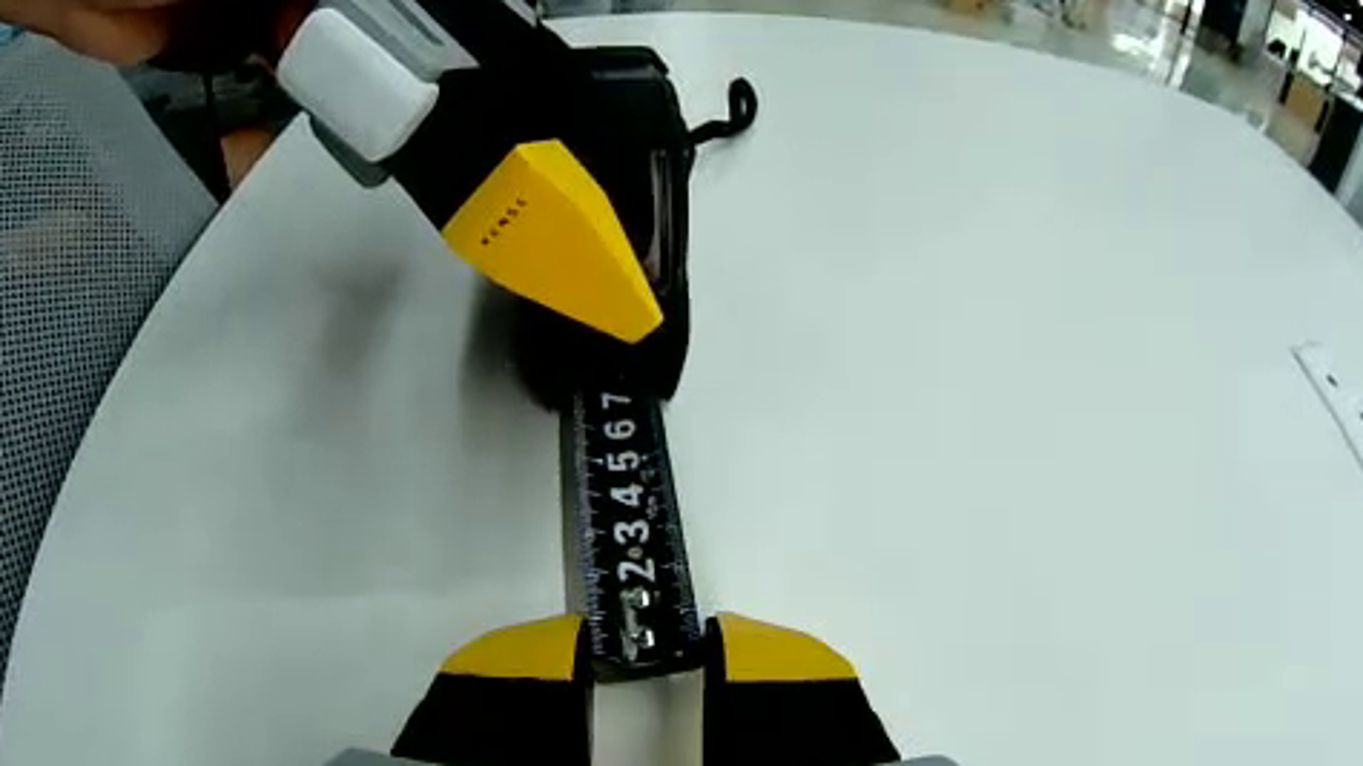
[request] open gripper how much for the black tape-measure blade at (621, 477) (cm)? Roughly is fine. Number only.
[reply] 2
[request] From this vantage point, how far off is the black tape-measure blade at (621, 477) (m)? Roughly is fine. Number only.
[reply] 0.14
